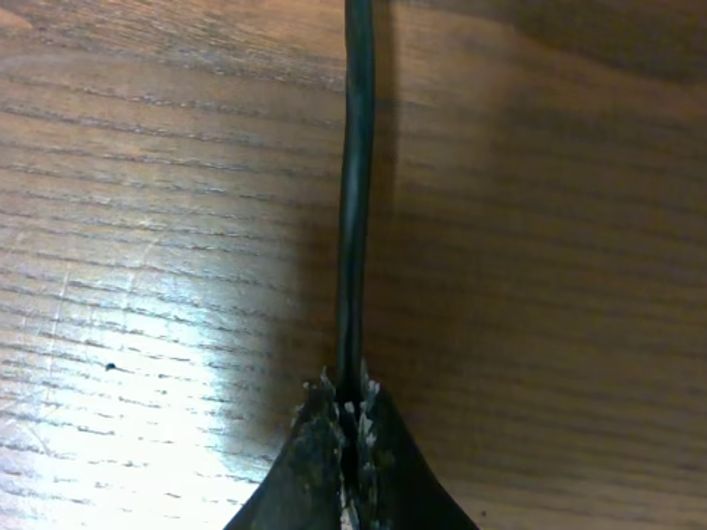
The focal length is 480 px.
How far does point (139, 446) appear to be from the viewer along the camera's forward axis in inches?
3.91

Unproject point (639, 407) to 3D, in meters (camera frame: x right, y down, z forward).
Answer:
(0.061, 0.030, 0.102)

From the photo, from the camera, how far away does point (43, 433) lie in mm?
98

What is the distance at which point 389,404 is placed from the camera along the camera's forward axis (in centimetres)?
9.1

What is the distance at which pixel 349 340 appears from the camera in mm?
95

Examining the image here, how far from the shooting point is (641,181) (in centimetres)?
9.5

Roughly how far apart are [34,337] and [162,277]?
0.030 m

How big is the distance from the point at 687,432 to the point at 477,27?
0.311 feet

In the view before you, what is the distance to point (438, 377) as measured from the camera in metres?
0.099

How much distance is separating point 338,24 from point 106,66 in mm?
44

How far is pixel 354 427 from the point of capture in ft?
0.267

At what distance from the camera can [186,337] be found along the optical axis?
96mm

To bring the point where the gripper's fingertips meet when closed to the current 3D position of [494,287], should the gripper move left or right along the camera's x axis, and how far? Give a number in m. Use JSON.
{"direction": "right", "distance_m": 0.031}

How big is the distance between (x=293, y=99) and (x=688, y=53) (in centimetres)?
7.6

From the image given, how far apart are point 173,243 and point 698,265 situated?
0.106m

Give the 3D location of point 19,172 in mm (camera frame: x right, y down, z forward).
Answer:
(-65, -18, 90)

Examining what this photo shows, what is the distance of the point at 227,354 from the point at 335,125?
0.166 ft

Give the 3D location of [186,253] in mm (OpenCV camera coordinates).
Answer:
(-33, -2, 94)

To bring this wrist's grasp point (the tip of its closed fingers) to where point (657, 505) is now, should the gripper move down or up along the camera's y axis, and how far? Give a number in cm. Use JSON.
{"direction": "down", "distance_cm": 1.9}

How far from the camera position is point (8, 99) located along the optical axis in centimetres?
8.8

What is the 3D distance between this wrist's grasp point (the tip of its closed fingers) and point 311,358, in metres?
0.017

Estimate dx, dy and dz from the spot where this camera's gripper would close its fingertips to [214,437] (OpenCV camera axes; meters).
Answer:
(-0.026, 0.002, 0.005)
